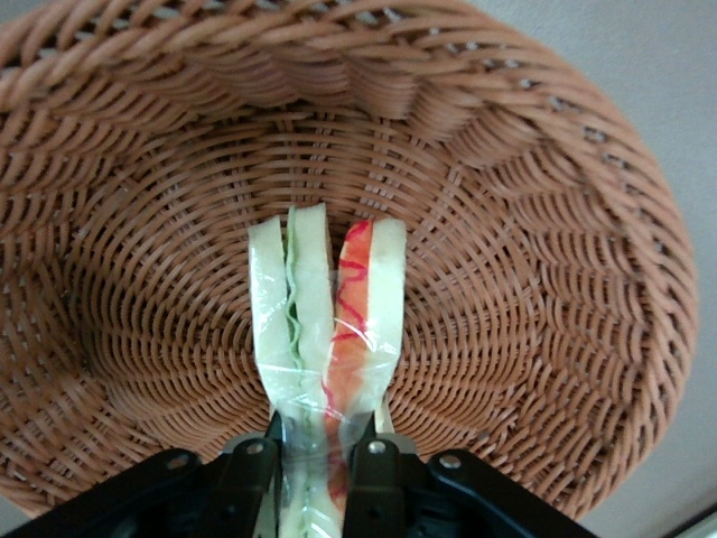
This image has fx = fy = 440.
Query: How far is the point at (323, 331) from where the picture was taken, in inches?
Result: 5
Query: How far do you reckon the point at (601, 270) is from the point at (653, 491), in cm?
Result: 23
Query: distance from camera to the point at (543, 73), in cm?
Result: 11
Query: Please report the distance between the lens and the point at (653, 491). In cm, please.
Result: 29
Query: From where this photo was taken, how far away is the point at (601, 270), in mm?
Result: 154
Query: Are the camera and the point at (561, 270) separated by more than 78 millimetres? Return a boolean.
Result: true
